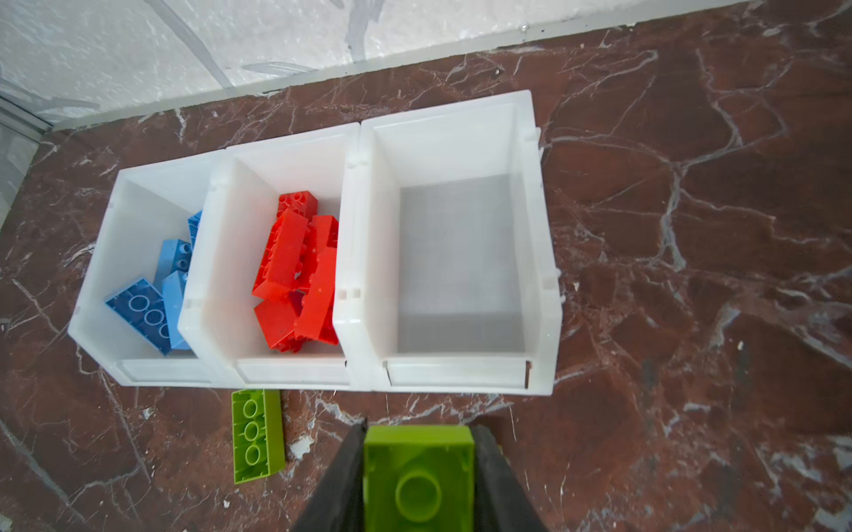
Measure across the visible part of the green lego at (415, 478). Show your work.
True size ≈ 2.7 cm
Edge pixels: (363, 478), (473, 478)
Size in the image = 473 - 363 = 110 px
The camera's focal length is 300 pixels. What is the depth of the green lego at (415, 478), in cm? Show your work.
Distance from the camera = focal length × true size / size in the image = 300 × 2.7 / 110 = 7.4 cm
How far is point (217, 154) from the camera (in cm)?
25.3
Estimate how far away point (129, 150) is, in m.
0.419
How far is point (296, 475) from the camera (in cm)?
24.3
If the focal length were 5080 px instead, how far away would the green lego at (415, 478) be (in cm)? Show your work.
Distance from the camera = focal length × true size / size in the image = 5080 × 2.7 / 110 = 124.7 cm
